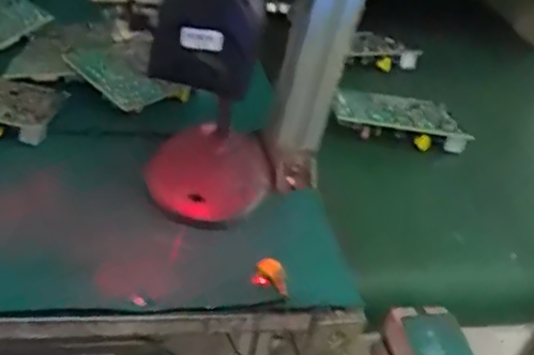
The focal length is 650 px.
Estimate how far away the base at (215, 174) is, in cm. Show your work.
Edge pixels: (142, 175), (271, 175)
True size ≈ 11.8 cm
Size in pixels = 271 - 142 = 129 px
Distance = focal length × true size / size in pixels = 650 × 11.8 / 129 = 59.5 cm
